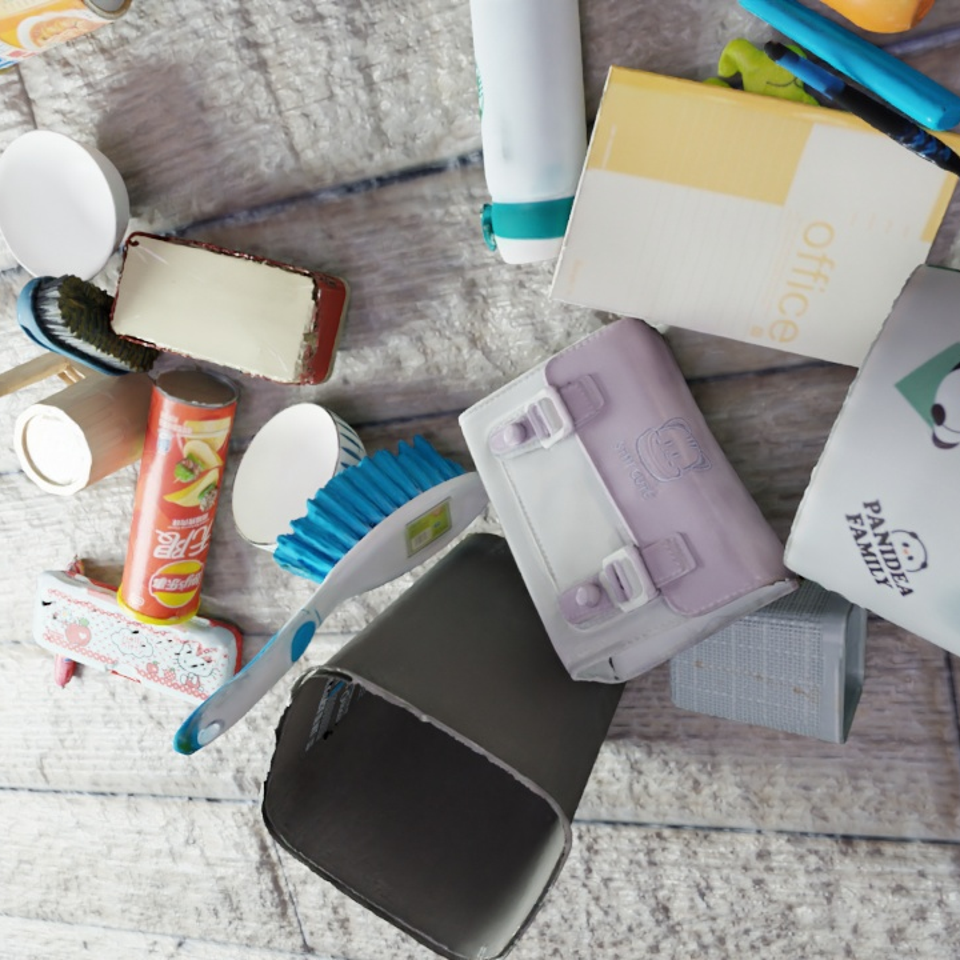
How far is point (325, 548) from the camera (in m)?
0.779
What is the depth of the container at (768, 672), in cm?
80.6
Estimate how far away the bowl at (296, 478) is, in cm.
93.3
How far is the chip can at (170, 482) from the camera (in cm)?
101.2
